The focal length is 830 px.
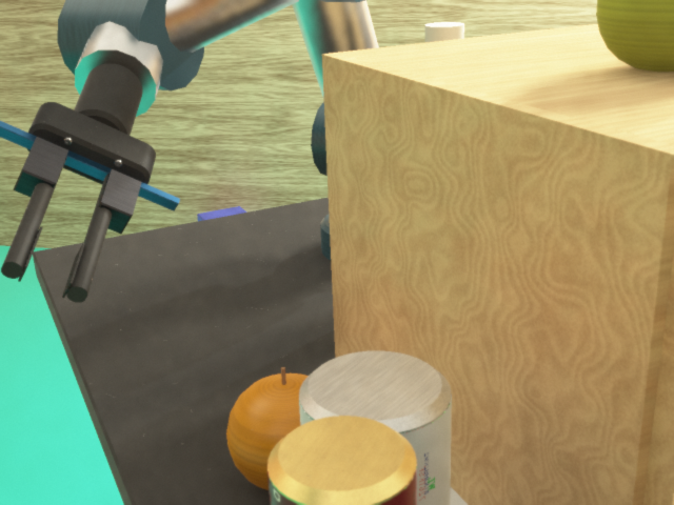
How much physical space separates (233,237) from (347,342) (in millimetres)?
331

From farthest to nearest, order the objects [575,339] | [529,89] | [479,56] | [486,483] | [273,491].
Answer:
[479,56] → [486,483] → [529,89] → [575,339] → [273,491]

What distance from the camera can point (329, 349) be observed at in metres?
0.645

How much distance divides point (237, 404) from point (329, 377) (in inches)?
4.95

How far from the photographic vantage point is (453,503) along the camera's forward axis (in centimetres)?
47.1

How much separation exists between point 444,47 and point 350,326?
7.74 inches

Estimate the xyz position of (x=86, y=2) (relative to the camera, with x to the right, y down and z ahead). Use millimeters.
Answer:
(-193, -193, 644)

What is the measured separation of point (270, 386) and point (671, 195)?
0.257 meters

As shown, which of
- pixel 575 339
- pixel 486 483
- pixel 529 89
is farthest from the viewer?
pixel 486 483

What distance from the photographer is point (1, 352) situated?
2.576 metres

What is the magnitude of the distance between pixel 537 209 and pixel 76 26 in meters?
0.433

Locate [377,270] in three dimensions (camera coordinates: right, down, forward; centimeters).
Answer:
(2.5, 1.1, 51.8)

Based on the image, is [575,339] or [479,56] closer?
[575,339]

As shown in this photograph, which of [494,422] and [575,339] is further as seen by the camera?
[494,422]

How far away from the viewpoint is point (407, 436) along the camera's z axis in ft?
1.097

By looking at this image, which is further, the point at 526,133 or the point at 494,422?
the point at 494,422

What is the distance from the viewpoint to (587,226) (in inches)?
13.12

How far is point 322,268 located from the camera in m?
0.795

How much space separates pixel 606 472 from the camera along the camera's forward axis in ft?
1.156

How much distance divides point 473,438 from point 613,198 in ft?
0.598

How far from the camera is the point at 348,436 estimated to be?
0.304m

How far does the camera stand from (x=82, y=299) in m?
0.478

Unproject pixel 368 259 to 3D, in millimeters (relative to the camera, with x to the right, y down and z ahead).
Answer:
(20, 4, 527)
